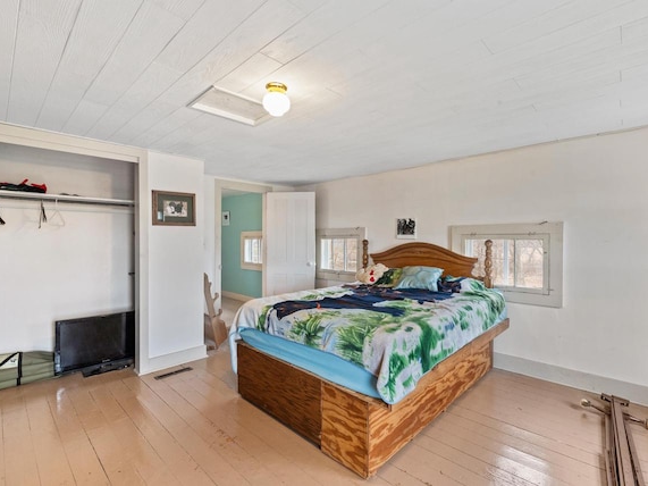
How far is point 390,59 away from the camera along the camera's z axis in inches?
68.3

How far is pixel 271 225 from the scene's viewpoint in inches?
205

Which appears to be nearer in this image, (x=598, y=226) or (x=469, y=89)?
(x=469, y=89)

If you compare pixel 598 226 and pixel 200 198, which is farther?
pixel 200 198

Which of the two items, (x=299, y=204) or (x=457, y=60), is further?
(x=299, y=204)

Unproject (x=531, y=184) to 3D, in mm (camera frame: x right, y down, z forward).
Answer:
(2131, -599, 3318)

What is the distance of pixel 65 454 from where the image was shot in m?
2.15

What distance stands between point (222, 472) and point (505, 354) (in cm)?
299

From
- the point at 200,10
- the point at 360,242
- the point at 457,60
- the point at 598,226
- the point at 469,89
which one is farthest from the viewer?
the point at 360,242

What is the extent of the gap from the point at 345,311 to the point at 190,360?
2315 millimetres

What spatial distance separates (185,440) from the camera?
7.51 feet

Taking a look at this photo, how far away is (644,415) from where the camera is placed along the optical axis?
8.40 ft

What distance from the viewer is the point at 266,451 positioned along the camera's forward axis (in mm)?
2163

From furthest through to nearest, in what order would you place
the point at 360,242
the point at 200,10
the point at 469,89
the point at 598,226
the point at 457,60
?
the point at 360,242 > the point at 598,226 > the point at 469,89 > the point at 457,60 > the point at 200,10

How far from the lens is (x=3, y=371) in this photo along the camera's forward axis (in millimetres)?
3097

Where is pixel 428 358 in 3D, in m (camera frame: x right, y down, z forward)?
(0.68, 0.74, 2.11)

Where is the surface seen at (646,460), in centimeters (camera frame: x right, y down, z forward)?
(206, 139, 204)

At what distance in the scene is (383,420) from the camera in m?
1.94

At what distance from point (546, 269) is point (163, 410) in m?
3.71

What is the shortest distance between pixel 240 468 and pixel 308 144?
2.70 metres

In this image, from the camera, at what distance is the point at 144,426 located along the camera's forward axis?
97.2 inches

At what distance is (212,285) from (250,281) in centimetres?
228

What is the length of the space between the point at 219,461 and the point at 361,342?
116 cm
